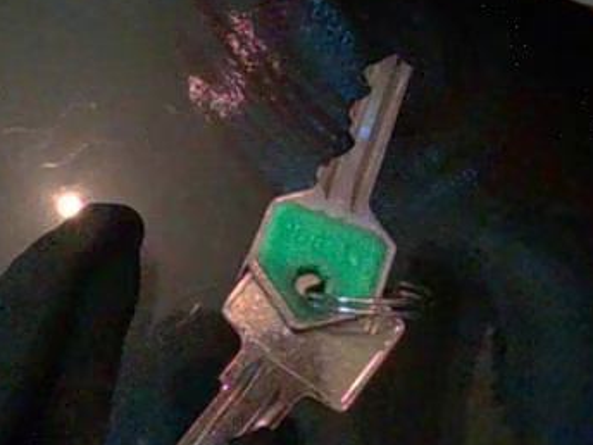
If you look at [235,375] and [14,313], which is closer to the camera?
[14,313]

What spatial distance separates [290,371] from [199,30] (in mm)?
70

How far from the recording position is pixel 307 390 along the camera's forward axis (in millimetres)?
107

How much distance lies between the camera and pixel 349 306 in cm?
10.7

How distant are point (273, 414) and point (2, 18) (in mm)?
94

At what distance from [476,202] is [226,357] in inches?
1.99

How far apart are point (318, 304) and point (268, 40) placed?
5.6cm

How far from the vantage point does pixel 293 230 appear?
0.111 metres

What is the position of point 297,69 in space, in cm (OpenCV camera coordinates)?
(0.0, -3.0, 13.2)

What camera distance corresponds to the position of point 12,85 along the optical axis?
13.1 centimetres

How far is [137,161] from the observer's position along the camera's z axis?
129mm

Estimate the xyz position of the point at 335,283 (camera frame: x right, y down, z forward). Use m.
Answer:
(0.006, 0.009, 0.108)

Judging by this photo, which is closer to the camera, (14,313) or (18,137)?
(14,313)

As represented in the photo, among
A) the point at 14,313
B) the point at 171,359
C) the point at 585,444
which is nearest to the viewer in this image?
the point at 14,313

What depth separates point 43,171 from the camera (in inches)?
5.04

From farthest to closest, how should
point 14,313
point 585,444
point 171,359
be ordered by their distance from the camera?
point 171,359
point 585,444
point 14,313

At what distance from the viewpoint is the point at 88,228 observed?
9.8 cm

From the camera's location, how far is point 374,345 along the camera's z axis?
106 mm

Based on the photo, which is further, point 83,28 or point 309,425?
point 83,28

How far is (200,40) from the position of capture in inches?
5.32

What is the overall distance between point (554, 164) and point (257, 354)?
2.45 inches

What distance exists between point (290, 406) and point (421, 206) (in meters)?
0.041

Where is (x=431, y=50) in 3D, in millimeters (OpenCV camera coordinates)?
(26, -33, 133)
